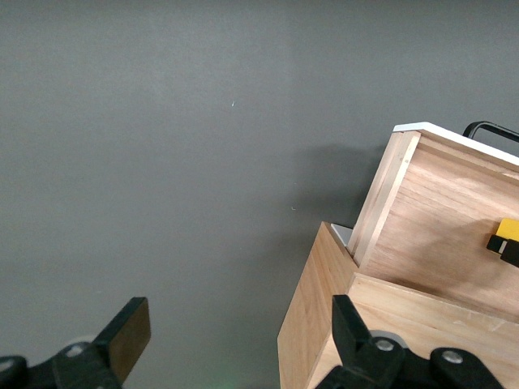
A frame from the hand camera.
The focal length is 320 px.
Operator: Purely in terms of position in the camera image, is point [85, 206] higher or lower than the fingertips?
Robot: higher
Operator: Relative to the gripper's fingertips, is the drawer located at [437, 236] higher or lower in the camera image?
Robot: higher
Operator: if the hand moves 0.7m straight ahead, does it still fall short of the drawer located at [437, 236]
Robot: nope
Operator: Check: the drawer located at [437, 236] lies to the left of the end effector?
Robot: nope
